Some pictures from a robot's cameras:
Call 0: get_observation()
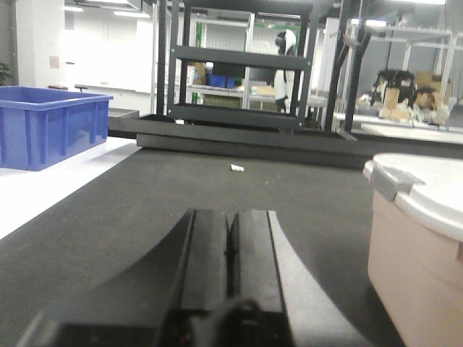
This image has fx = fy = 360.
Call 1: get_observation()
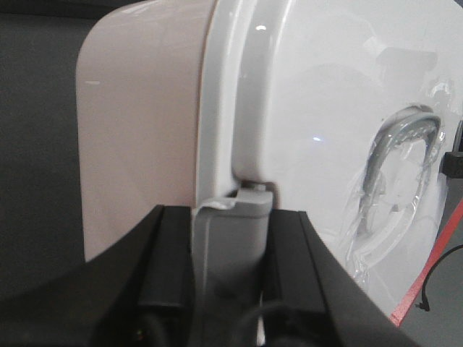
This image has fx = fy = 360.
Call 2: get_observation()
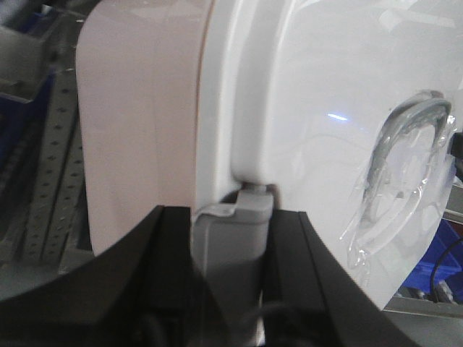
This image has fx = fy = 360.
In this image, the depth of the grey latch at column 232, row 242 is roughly 10 cm.
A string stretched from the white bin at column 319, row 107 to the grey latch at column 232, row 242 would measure 6 cm.
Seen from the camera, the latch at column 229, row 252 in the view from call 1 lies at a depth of 10 cm.
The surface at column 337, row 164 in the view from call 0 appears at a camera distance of 101 cm.
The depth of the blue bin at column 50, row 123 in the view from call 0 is 83 cm.
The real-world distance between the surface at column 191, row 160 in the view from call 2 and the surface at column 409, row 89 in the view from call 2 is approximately 14 cm.
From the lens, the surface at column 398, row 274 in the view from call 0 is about 34 cm away.
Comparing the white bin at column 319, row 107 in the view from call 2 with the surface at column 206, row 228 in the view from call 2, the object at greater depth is the white bin at column 319, row 107 in the view from call 2.
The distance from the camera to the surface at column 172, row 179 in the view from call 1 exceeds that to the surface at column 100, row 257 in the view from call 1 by 4 cm.
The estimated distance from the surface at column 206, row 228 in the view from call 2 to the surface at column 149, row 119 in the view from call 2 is 5 cm.
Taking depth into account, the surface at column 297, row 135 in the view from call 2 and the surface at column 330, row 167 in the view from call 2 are 5 cm apart.
